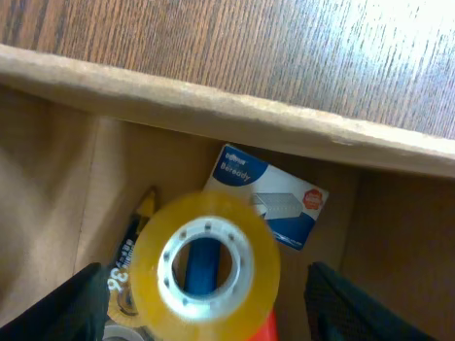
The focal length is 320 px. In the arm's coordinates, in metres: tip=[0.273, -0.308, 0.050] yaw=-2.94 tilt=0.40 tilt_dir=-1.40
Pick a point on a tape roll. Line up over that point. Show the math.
Tape roll: pixel (220, 316)
Going straight down, the gripper lands at: (206, 236)
Error right in the picture: about 0.005 m
Error up in the picture: about -0.020 m
Picture right, in the arm's axes = (cos(yaw), sin(yaw)) = (cos(-2.94), sin(-2.94)) = (-0.980, -0.200)
Picture up, in the arm's axes = (-sin(yaw), cos(yaw)) = (0.200, -0.980)
Move = error right * picture right + error up * picture up = 0.005 * (-0.980, -0.200) + (-0.020) * (0.200, -0.980) = (-0.009, 0.019) m
Target = tip + move = (0.273, -0.308) + (-0.009, 0.019) = (0.264, -0.289) m
Distance to move = sqrt((-0.009)^2 + 0.019^2) = 0.021 m
Lined up before moving (within 0.02 m)? 0.021 >= 0.02, so no
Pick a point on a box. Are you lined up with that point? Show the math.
Box: pixel (286, 199)
Going straight down, the gripper lands at: (206, 236)
Error right in the picture: about 0.034 m
Error up in the picture: about 0.018 m
Picture right, in the arm's axes = (cos(yaw), sin(yaw)) = (cos(-2.94), sin(-2.94)) = (-0.980, -0.200)
Picture up, in the arm's axes = (-sin(yaw), cos(yaw)) = (0.200, -0.980)
Move = error right * picture right + error up * picture up = 0.034 * (-0.980, -0.200) + 0.018 * (0.200, -0.980) = (-0.030, -0.024) m
Target = tip + move = (0.273, -0.308) + (-0.030, -0.024) = (0.243, -0.332) m
Distance to move = sqrt((-0.030)^2 + (-0.024)^2) = 0.038 m
Lined up (within 0.02 m)? 0.038 >= 0.02, so no
